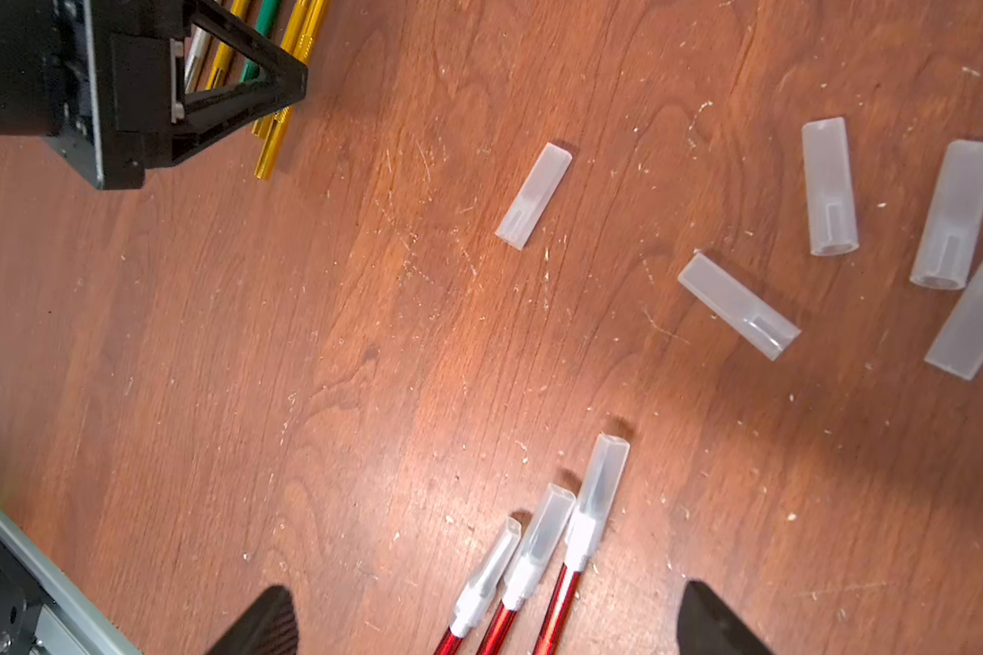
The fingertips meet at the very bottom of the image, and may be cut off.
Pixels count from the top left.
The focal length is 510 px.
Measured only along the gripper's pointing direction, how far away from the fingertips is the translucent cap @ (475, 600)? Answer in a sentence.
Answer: Along where the gripper points, the separation between its tips and the translucent cap @ (475, 600) is 7.7 centimeters.
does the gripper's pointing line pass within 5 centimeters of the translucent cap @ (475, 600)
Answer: no
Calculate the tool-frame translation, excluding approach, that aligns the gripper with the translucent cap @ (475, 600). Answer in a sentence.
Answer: To line the gripper up with the translucent cap @ (475, 600) in its own frame, it should move 0.6 centimeters left and 9.8 centimeters down.
